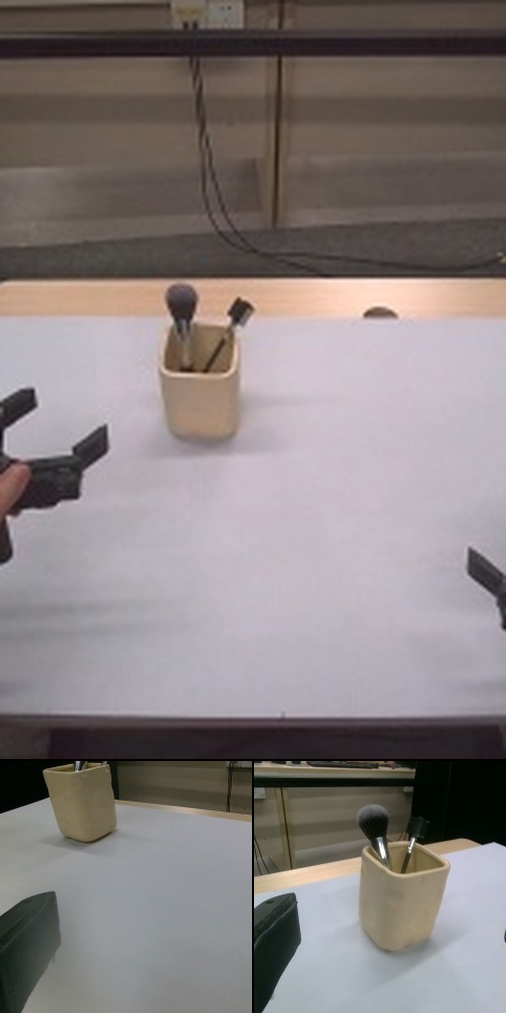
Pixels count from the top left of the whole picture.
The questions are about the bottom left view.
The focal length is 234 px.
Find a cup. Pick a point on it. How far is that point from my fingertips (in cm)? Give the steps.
Where the fingertips would meet: at (168, 897), depth: about 11.2 cm
Cup: at (79, 804), depth: about 34.1 cm
Ahead = object depth - fingertip depth = 34.1 - 11.2 = 22.9 cm
Right of the fingertips: about -11.1 cm
Down from the fingertips: about -12.3 cm
Straight-line distance = sqrt(ahead^2 + right^2 + down^2) = sqrt(22.9^2 + (-11.1)^2 + (-12.3)^2) = 28.3 cm
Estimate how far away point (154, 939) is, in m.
0.20
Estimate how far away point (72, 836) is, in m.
0.39
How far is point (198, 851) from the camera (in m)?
0.33
